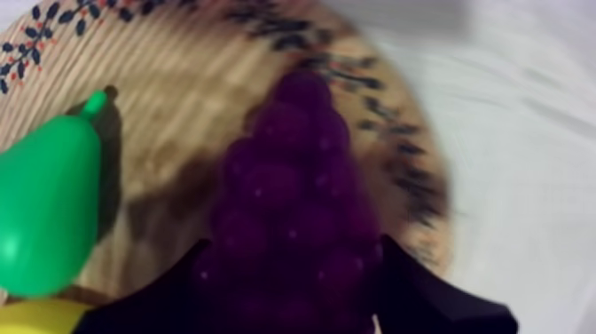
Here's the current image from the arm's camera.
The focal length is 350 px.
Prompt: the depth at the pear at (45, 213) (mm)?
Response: Somewhere near 96 millimetres.

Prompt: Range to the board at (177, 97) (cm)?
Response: I'd say 13.7 centimetres.

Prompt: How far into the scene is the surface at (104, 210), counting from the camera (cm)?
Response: Close to 14.3 centimetres.

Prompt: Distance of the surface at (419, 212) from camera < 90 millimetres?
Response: no

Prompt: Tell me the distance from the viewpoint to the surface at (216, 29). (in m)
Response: The depth is 0.131 metres.

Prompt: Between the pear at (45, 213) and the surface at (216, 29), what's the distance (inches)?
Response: Straight line: 3.9 inches.

